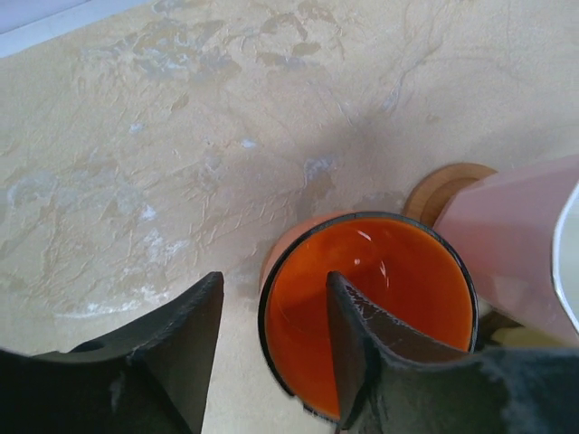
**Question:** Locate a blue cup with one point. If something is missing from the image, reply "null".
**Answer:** null

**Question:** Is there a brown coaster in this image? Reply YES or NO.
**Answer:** YES

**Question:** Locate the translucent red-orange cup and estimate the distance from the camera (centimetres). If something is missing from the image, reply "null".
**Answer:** (390, 298), 20.1 cm

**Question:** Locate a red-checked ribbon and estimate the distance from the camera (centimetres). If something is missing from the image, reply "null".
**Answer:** null

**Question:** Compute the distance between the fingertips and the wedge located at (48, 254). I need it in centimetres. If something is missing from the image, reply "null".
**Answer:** null

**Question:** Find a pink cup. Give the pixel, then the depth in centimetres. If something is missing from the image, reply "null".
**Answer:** (516, 244), 13.8 cm

